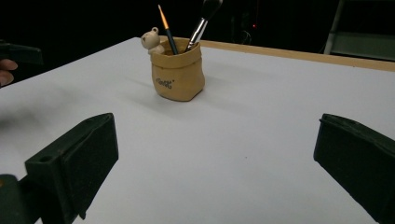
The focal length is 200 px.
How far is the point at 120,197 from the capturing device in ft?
0.637

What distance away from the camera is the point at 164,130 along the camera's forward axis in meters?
0.266

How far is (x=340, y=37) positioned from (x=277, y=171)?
1.592 meters

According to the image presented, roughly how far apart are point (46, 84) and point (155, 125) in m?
0.320

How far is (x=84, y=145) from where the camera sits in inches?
2.55

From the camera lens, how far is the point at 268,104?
0.944 ft

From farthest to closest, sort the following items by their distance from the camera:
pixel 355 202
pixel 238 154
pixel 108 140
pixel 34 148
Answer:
pixel 34 148 → pixel 238 154 → pixel 355 202 → pixel 108 140

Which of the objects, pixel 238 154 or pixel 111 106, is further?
pixel 111 106

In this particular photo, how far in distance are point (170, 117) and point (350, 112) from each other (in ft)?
0.769

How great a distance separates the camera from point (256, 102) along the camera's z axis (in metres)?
0.293

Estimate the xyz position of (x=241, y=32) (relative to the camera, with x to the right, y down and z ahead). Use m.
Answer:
(0.417, -0.737, 1.892)

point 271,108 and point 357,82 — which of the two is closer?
point 271,108

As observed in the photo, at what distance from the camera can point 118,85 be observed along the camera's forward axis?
393 mm

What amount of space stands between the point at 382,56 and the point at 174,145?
1627mm

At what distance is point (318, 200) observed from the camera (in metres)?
0.168

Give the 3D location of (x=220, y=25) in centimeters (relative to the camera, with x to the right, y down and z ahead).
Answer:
(17.3, -64.4, 151.1)

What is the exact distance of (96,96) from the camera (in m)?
0.366
